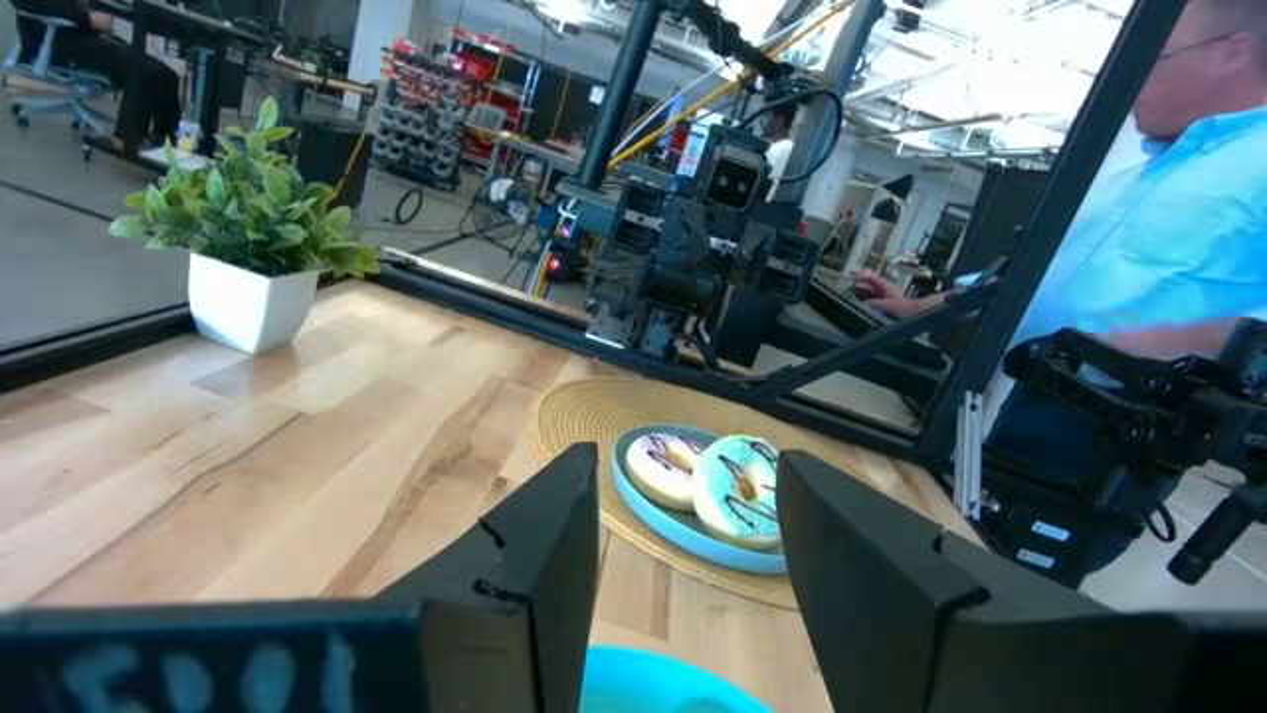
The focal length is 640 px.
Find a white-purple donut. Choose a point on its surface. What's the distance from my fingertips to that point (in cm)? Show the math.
Where the fingertips would meet: at (698, 474), depth ≈ 11.0 cm
White-purple donut: at (662, 454), depth ≈ 44.6 cm
Ahead = object depth - fingertip depth = 44.6 - 11.0 = 33.6 cm
Right of the fingertips ≈ 0.6 cm
Down from the fingertips ≈ 4.5 cm
Straight-line distance = √(ahead² + right² + down²) = √(33.6² + 0.6² + 4.5²) = 33.9 cm
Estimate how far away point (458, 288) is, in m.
0.652
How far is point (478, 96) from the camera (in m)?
3.688
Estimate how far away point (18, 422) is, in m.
0.297
